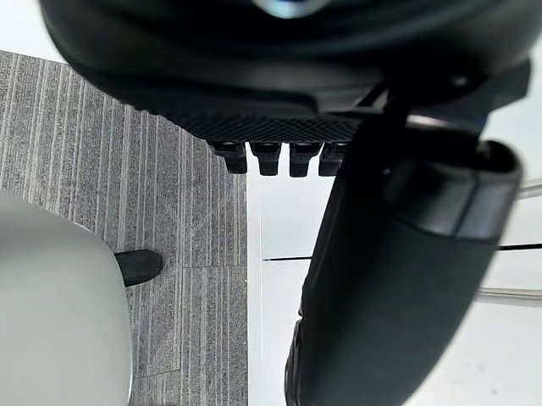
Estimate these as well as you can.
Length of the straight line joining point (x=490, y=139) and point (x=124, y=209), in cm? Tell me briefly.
Straight line: 62.4 cm.

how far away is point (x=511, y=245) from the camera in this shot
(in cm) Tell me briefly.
It's roughly 17.5 cm from the lens.

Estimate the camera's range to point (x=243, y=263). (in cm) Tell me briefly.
63.8 cm or so.

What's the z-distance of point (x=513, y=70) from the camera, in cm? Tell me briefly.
Roughly 4.5 cm.

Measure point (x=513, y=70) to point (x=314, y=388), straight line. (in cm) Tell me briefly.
Around 8.0 cm.

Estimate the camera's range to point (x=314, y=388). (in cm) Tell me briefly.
Looks like 6.3 cm.

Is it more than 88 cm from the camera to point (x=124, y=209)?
nope

